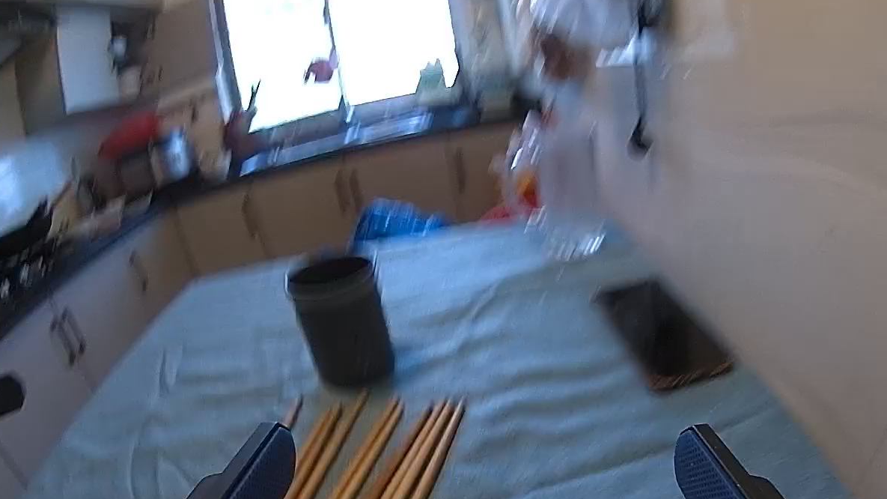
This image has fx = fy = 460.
Using clock directions with 12 straight ahead, is the dark flat phone nearer 9 o'clock or 3 o'clock for someone behind the camera facing the same way?
1. 9 o'clock
2. 3 o'clock
=> 2
From the camera's view, the space between the dark cup and the dark flat phone lies on which side of the dark cup, right or left?
1. left
2. right
=> 2
